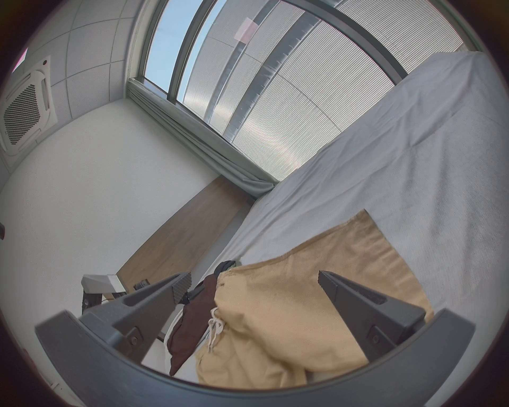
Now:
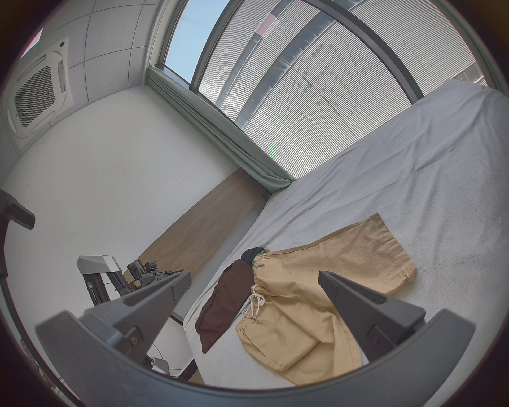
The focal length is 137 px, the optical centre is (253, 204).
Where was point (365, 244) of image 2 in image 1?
[347, 259]
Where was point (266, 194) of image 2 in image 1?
[250, 200]
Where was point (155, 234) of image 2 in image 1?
[132, 249]
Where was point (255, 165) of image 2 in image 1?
[236, 170]
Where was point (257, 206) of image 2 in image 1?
[241, 213]
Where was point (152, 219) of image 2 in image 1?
[129, 233]
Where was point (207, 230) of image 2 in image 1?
[186, 243]
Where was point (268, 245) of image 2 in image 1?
[242, 258]
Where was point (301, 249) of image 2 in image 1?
[269, 264]
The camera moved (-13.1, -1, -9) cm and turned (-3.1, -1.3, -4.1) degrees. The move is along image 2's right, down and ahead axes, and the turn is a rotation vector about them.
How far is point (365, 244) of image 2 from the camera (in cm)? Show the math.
Same point in image 1: (347, 259)
Lens distortion: too large to triangulate
Estimated depth ≈ 27.6 cm
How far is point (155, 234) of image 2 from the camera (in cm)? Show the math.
Same point in image 1: (132, 249)
Lens distortion: too large to triangulate
Estimated depth ≈ 87.8 cm
